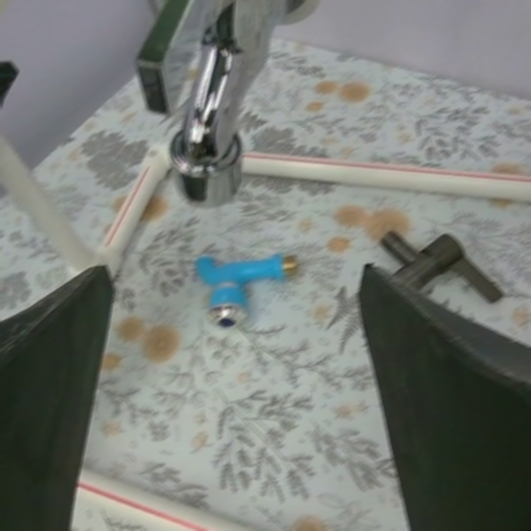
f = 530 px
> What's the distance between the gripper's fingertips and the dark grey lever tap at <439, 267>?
About 388 millimetres
